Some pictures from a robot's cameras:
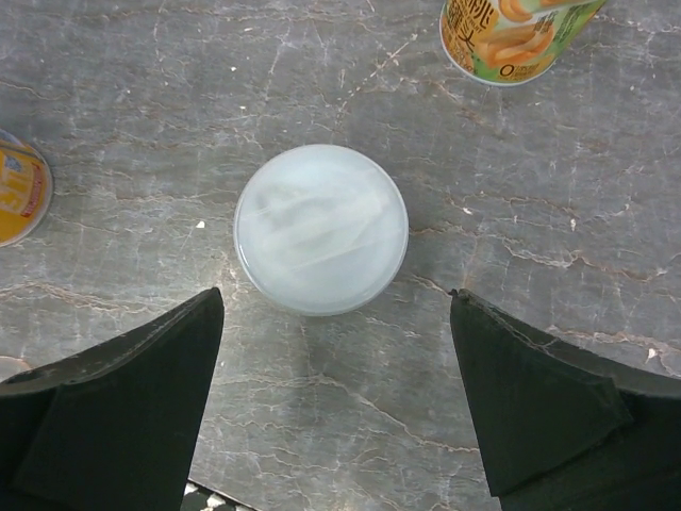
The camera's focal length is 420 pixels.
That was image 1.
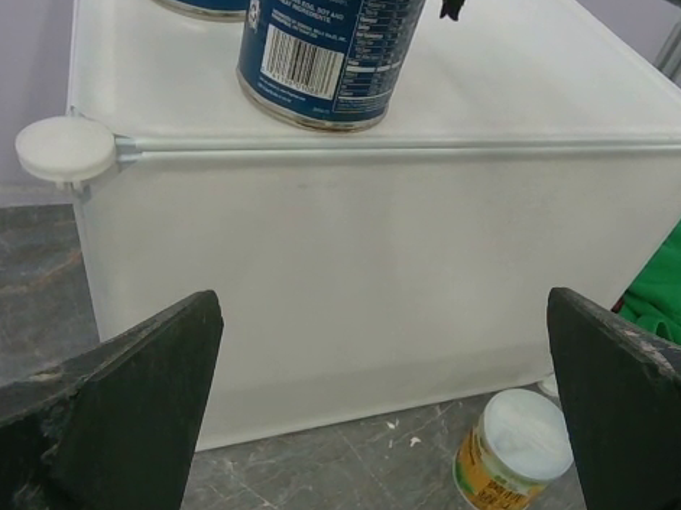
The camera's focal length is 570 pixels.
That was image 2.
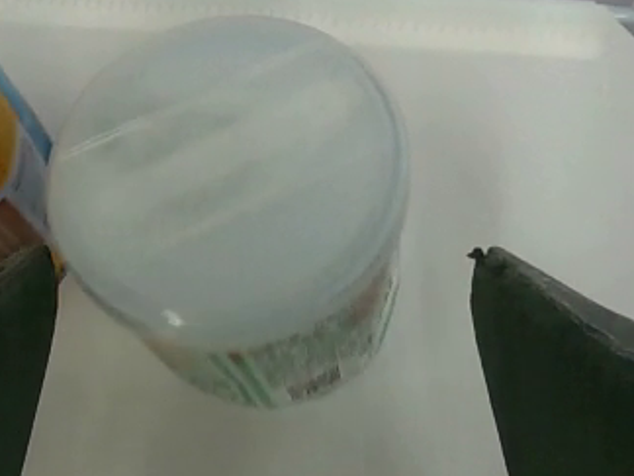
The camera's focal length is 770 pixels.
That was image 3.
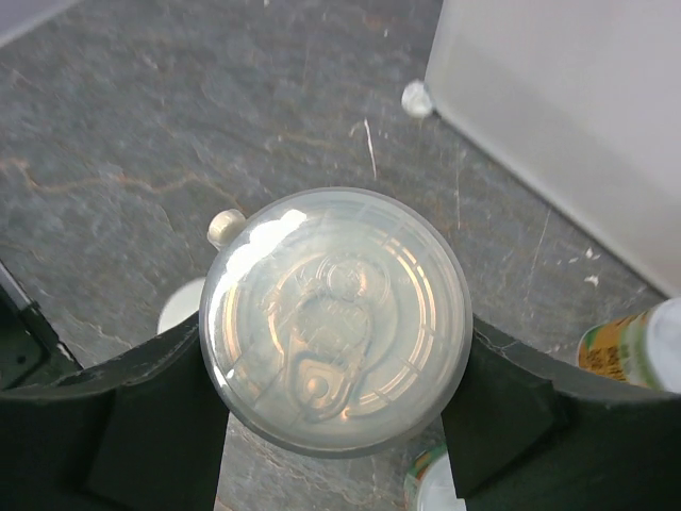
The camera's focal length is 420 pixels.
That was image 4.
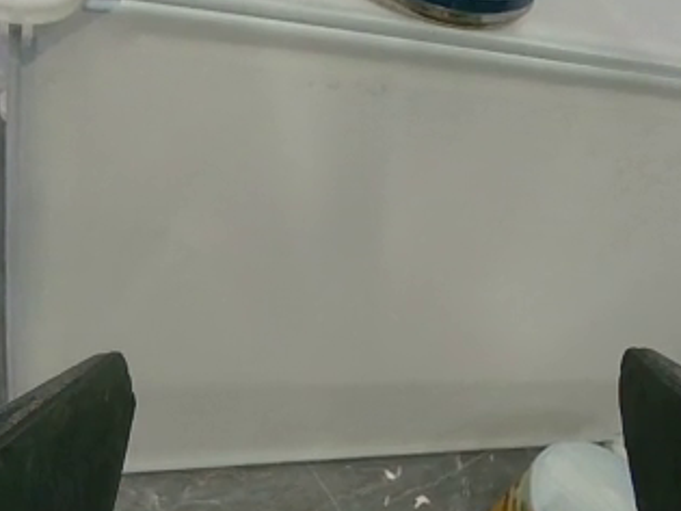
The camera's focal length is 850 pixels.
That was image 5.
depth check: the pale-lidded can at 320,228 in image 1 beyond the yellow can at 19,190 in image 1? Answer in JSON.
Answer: {"value": false}
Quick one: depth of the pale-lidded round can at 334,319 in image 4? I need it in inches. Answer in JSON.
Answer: {"value_in": 3.9}
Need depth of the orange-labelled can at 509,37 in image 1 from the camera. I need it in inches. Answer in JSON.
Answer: {"value_in": 8.1}
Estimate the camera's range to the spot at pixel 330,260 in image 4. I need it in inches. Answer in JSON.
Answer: {"value_in": 4.1}
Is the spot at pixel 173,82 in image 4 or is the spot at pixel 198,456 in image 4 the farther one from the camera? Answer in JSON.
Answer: {"value": "spot at pixel 173,82 in image 4"}
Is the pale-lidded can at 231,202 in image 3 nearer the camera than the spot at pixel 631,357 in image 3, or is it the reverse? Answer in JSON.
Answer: {"value": "spot at pixel 631,357 in image 3"}
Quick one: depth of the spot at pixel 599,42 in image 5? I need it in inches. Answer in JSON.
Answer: {"value_in": 12.4}
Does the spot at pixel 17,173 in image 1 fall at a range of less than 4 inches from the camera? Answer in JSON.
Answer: {"value": false}
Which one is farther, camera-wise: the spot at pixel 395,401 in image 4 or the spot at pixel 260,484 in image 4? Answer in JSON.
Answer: {"value": "spot at pixel 260,484 in image 4"}
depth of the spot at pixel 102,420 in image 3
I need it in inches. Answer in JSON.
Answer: {"value_in": 7.3}
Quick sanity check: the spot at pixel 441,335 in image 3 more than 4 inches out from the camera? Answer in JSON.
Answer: {"value": true}
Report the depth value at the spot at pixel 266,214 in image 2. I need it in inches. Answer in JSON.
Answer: {"value_in": 11.5}
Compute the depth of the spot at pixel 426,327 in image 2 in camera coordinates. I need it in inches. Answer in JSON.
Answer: {"value_in": 16.6}
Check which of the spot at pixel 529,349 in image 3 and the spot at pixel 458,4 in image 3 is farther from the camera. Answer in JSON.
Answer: {"value": "spot at pixel 458,4 in image 3"}
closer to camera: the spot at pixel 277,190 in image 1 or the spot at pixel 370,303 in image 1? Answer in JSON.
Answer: {"value": "spot at pixel 277,190 in image 1"}
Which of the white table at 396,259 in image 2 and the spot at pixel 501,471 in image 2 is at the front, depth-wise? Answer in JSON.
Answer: {"value": "white table at 396,259 in image 2"}
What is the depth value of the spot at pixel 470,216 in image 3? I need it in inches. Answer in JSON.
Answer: {"value_in": 8.0}
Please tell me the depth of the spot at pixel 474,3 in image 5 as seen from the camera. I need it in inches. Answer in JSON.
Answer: {"value_in": 11.1}
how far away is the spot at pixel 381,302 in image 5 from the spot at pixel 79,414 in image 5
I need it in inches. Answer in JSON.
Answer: {"value_in": 10.9}
